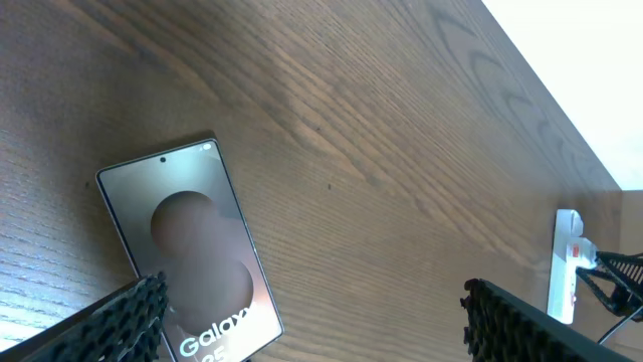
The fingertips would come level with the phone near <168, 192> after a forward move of 11.8cm.
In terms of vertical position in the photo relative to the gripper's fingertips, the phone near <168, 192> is further up.
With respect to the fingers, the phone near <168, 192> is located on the left.
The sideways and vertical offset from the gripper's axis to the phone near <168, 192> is 10.2cm left and 2.8cm down.
